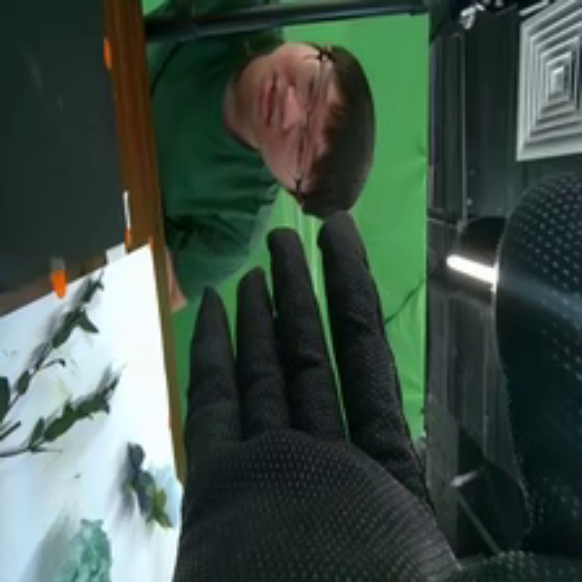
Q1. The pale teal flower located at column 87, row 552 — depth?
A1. Approx. 0.196 metres.

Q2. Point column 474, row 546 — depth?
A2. Approx. 2.529 metres.

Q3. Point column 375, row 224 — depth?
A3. Approx. 1.301 metres.

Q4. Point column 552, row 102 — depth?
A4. Approx. 1.502 metres.

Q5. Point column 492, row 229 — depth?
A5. Approx. 1.907 metres.

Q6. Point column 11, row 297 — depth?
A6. Approx. 0.176 metres.

